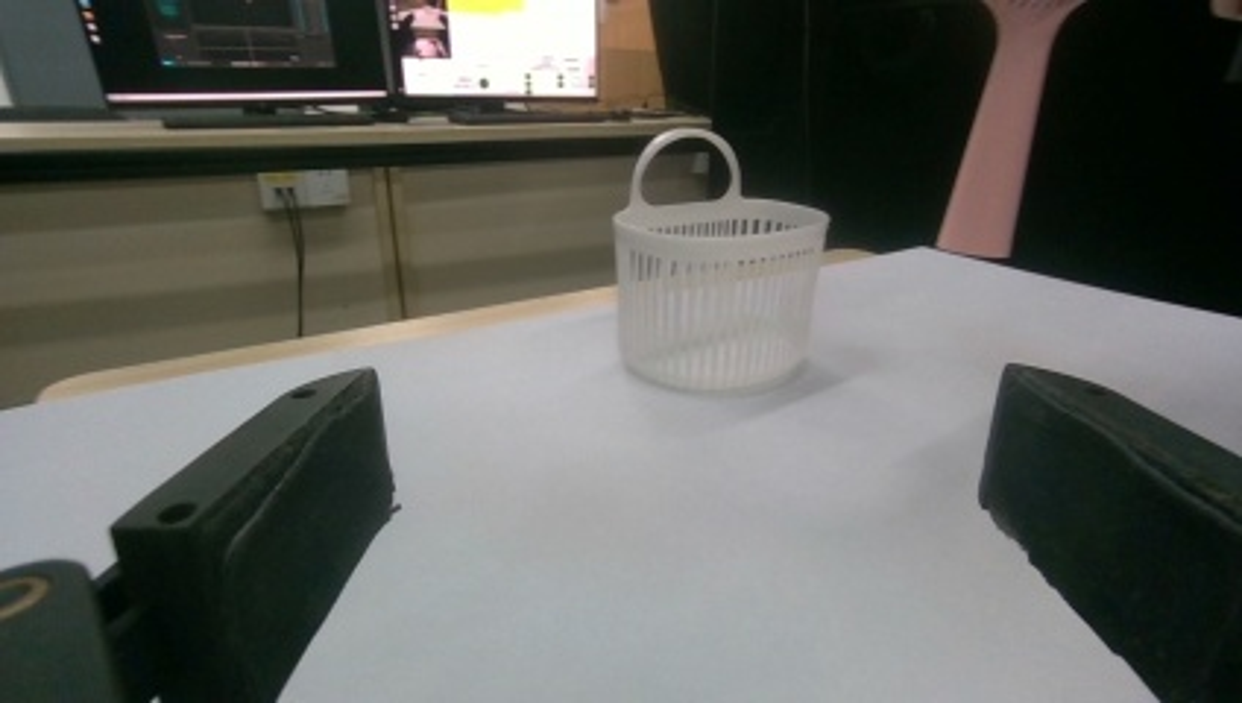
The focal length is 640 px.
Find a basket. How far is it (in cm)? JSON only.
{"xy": [719, 300], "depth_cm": 34.3}
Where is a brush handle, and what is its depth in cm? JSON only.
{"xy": [1006, 133], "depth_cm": 27.6}
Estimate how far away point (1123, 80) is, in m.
0.950
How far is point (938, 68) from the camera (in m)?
1.259
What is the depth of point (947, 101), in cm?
125.0
